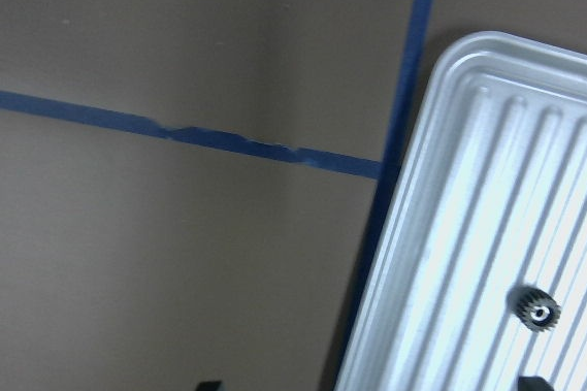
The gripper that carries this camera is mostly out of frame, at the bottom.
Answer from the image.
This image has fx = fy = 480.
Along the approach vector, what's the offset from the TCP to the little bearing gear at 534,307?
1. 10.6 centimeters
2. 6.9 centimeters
1
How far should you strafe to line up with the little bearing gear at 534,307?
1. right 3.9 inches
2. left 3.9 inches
1
